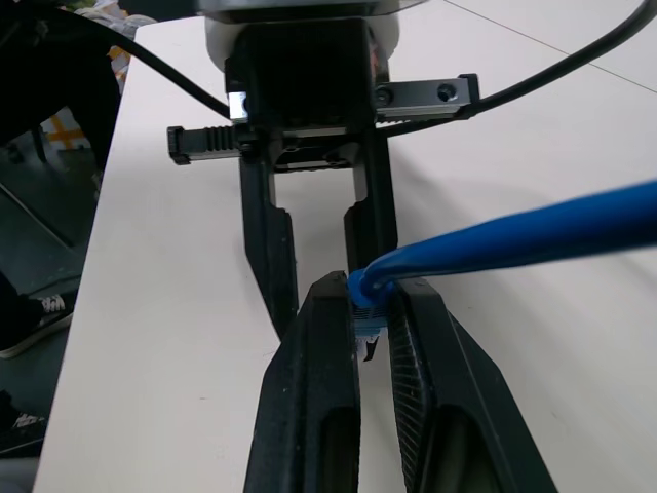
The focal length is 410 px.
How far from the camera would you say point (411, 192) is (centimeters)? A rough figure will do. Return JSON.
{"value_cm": 23}
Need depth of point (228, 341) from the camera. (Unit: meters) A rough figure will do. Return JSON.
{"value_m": 0.18}
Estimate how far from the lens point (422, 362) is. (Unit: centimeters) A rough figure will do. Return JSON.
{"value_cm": 6}
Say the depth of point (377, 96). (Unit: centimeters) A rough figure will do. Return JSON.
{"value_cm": 14}
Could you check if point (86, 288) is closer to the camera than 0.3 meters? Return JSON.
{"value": true}
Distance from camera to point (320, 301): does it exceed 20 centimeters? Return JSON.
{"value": false}
